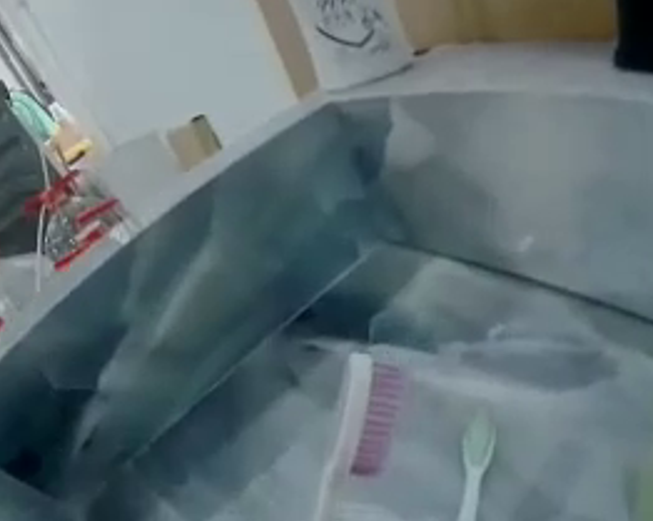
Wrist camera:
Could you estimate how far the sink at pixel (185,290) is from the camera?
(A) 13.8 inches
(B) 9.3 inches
(B) 9.3 inches
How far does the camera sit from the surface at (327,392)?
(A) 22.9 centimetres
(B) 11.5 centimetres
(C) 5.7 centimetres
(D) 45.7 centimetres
(A) 22.9 centimetres
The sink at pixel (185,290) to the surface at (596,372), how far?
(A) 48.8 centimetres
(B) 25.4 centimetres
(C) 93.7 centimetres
(B) 25.4 centimetres
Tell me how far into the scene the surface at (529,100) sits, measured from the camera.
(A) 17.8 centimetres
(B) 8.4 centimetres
(A) 17.8 centimetres
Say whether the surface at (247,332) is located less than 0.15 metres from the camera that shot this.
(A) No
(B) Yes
(A) No
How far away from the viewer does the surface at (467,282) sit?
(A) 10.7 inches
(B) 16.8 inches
(A) 10.7 inches
